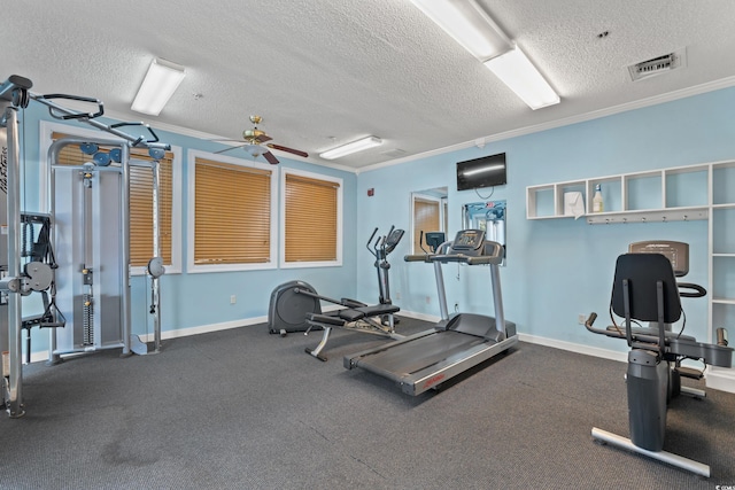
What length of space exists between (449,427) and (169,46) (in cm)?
346

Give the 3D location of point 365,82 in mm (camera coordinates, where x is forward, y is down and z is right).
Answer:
(3051, -1515, -16)

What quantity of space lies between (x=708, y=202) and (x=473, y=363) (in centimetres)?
256

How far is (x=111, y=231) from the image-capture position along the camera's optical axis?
3584 millimetres

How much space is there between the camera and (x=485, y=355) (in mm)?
3312

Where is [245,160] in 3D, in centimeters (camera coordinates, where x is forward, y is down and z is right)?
(496, -128, -185)

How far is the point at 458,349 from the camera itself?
11.2ft

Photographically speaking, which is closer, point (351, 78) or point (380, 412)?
point (380, 412)

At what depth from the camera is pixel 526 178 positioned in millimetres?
4305

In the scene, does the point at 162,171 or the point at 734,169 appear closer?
the point at 734,169

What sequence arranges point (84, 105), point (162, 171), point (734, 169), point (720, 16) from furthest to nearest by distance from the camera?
point (162, 171) > point (84, 105) > point (734, 169) > point (720, 16)

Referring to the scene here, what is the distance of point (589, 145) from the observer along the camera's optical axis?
3.79 meters

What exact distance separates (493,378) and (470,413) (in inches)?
30.5

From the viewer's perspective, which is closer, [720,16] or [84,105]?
[720,16]

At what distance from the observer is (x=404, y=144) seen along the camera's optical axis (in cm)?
497

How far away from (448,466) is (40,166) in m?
4.69

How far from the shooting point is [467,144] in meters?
4.89

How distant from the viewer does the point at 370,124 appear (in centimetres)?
414

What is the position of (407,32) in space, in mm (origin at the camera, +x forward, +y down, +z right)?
(2348, -1519, 283)

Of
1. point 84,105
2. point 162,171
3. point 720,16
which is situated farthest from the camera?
point 162,171

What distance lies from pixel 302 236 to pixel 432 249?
7.36ft

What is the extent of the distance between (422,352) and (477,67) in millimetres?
2695

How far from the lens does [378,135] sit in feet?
15.0
